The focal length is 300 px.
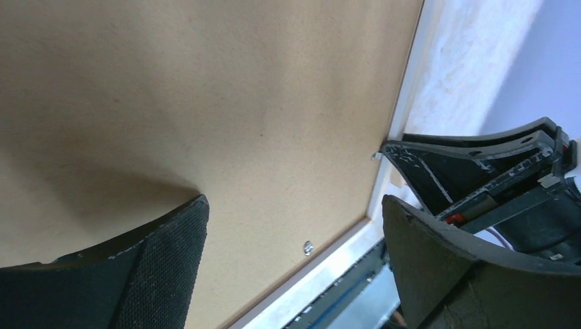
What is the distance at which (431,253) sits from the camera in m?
0.09

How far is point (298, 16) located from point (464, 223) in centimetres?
20.1

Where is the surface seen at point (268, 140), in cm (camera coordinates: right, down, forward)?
(-1.5, -1.4, 16.8)

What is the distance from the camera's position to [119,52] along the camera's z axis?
9.5cm

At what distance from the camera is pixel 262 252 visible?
8.66 inches

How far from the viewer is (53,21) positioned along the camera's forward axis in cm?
8.1

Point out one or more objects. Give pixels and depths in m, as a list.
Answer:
- board [205,103]: 0.127 m

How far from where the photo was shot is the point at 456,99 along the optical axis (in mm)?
422

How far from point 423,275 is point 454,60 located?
322 millimetres

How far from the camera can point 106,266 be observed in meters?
0.07

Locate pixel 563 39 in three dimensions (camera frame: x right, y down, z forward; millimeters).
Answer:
(499, -233, 546)

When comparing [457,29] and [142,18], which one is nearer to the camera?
[142,18]

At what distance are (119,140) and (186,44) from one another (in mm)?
43

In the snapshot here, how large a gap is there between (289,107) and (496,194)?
0.17m

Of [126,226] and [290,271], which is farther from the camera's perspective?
[290,271]

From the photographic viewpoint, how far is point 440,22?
10.63 inches

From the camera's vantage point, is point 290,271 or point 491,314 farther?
point 290,271

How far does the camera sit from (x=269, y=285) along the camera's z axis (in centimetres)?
25.5
